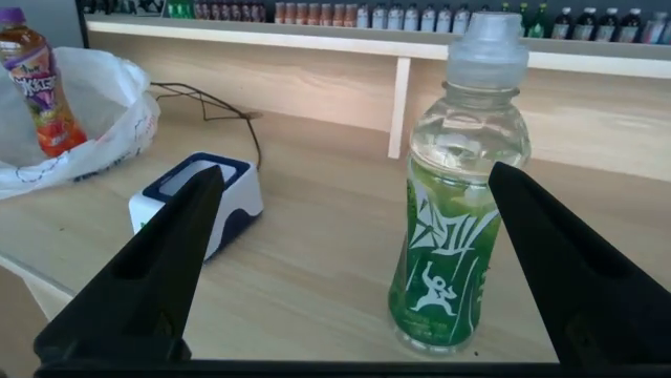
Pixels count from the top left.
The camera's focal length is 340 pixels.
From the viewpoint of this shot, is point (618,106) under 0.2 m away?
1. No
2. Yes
1
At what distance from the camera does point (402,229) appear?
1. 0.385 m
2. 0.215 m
1
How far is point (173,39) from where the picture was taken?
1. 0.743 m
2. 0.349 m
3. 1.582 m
1
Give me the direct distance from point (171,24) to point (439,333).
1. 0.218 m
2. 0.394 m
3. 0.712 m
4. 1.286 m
3
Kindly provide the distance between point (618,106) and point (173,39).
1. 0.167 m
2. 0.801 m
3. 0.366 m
2
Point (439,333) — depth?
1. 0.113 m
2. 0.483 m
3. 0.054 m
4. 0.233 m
4
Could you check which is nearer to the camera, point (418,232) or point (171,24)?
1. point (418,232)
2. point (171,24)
1
